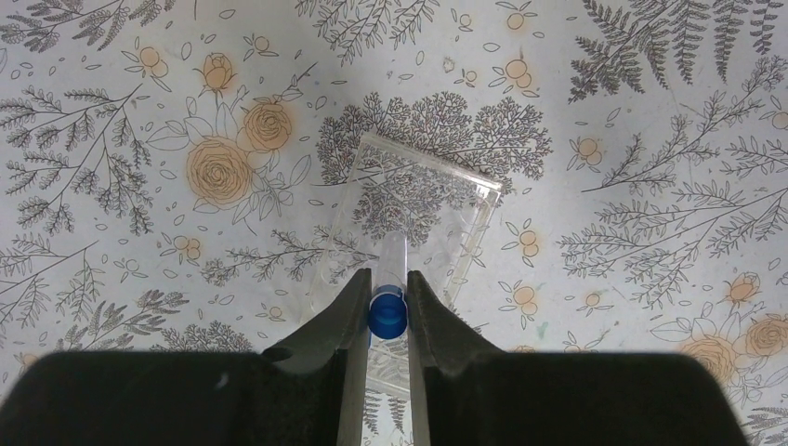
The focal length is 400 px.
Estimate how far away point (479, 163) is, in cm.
22.9
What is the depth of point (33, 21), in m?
0.218
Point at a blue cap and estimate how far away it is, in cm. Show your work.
Pixel: (387, 308)
Endpoints: (387, 289), (387, 338)
Size in pixels = 338 - 289 = 49 px
Actual size ~ 1.5 cm
Depth = focal length * actual size / size in pixels = 400 * 1.5 / 49 = 12.2 cm
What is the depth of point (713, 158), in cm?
22.5
